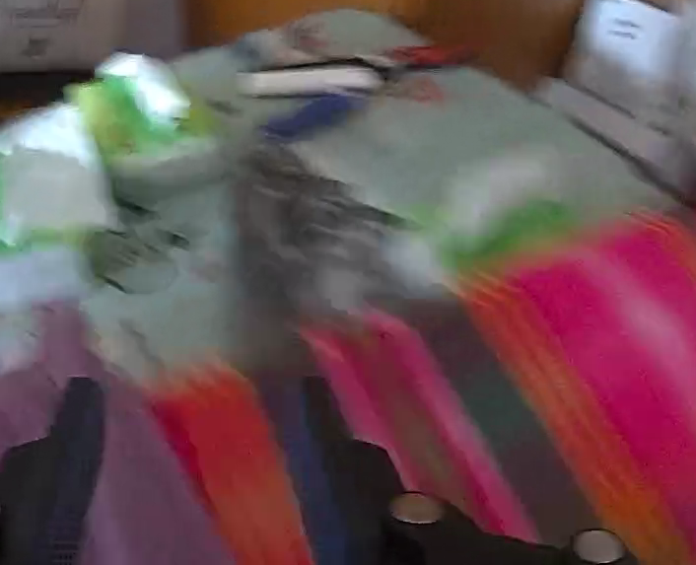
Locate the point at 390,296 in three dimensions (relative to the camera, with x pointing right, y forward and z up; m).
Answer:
(0.032, 0.445, -0.010)

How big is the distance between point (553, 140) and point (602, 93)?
0.46m

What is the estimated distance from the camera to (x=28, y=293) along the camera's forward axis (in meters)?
0.39

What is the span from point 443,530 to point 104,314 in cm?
37.6

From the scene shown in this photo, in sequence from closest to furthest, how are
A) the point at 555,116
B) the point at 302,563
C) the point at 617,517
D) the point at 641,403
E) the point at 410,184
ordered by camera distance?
the point at 302,563 → the point at 617,517 → the point at 641,403 → the point at 410,184 → the point at 555,116

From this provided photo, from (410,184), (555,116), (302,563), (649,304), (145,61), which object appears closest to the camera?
(302,563)

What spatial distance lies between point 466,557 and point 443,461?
0.540ft

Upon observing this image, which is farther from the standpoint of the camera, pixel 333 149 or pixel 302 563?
pixel 333 149

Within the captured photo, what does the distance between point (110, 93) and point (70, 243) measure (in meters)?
0.16

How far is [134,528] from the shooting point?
18.0 cm

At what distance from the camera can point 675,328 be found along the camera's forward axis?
29.1cm

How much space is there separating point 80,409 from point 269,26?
1.06 meters

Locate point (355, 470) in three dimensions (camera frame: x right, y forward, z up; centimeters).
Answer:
(0.2, 9.0, -2.8)

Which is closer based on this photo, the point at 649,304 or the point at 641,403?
the point at 641,403

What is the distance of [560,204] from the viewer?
45.1 centimetres

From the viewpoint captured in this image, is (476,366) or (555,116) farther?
(555,116)

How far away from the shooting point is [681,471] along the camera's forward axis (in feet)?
0.78

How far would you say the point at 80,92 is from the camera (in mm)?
469

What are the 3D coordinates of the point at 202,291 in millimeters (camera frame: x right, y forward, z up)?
(-104, 431, -7)

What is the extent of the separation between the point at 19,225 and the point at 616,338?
372 millimetres

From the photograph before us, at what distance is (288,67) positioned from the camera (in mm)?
627

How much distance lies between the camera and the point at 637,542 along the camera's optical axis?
216 millimetres

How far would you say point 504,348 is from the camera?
271 mm
